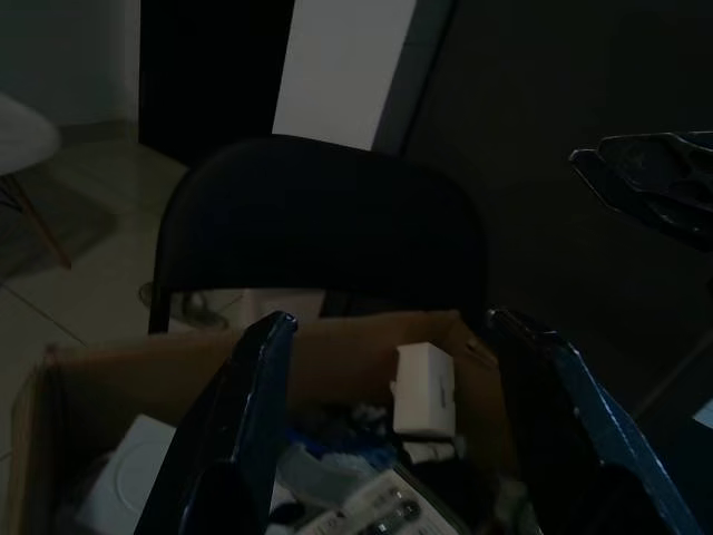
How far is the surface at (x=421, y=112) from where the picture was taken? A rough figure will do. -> 67 centimetres.
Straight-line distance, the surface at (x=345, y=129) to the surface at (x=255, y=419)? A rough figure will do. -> 63 centimetres.
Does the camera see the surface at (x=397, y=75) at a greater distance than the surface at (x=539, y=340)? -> Yes.
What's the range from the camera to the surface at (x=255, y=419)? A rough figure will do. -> 7 centimetres.
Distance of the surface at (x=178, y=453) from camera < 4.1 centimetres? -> No.
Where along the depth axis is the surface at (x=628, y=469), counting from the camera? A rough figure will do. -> 6 centimetres.
